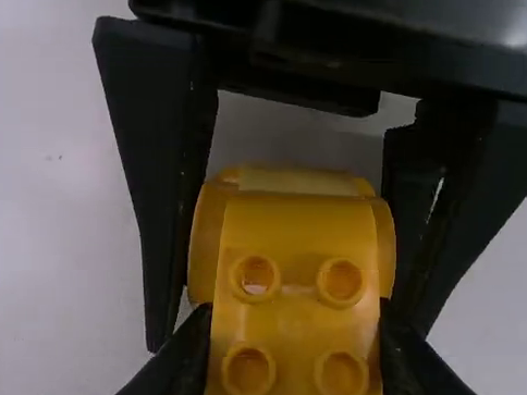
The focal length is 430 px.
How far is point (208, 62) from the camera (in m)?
0.09
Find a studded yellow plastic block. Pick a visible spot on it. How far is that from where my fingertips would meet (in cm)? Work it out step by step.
Where the fingertips would meet: pixel (293, 323), depth ≈ 9.5 cm
Studded yellow plastic block: pixel (297, 258), depth ≈ 8.5 cm
Forward = object depth - fingertip depth = 8.5 - 9.5 = -1.0 cm
Right of the fingertips ≈ 0.1 cm
Down from the fingertips ≈ -1.7 cm
Straight-line distance = sqrt(forward^2 + right^2 + down^2) = sqrt((-1.0)^2 + 0.1^2 + (-1.7)^2) = 2.0 cm
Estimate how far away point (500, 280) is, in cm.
14.6
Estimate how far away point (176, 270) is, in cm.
10.0
